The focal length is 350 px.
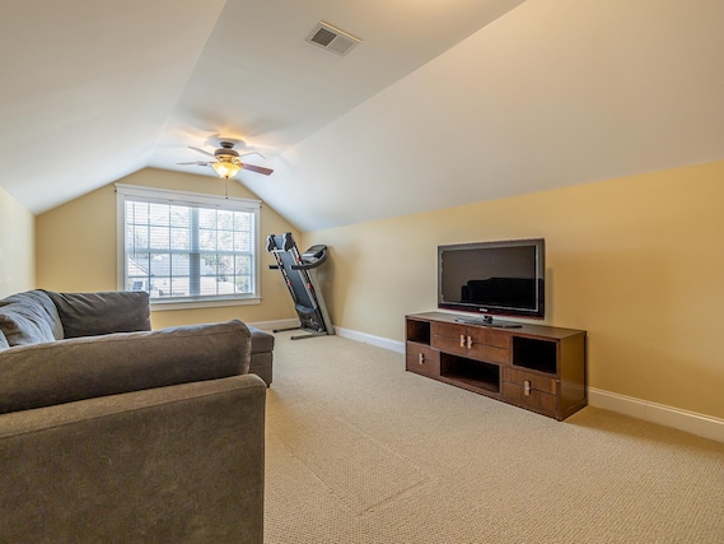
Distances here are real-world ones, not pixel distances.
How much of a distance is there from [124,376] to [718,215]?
3.45 m

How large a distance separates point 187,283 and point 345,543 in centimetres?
496

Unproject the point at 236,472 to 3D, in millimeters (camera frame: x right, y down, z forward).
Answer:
(-406, 640, 1114)

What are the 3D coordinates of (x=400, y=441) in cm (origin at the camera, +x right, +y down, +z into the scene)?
(24, 111, 233)

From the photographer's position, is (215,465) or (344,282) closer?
(215,465)

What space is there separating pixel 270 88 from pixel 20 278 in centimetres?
326

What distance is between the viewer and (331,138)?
12.6 ft

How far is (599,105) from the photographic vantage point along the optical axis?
240 centimetres

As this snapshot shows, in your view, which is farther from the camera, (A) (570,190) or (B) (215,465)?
(A) (570,190)

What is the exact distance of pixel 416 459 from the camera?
6.94 ft

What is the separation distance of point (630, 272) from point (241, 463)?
3.02 m

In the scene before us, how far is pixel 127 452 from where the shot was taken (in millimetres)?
948

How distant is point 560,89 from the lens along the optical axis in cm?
240

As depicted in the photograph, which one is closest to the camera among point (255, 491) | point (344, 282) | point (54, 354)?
point (54, 354)

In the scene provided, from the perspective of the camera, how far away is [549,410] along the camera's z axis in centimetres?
275

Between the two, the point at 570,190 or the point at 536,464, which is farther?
the point at 570,190

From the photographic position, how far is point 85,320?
125 inches

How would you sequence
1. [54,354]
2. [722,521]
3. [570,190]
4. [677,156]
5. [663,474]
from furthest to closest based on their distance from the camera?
[570,190], [677,156], [663,474], [722,521], [54,354]

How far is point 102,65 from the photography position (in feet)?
5.71

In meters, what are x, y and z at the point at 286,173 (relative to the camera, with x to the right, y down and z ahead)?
(-1.08, -1.39, 4.98)

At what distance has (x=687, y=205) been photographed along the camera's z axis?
101 inches

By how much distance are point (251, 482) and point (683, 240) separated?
3104 millimetres

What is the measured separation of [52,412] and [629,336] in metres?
3.44
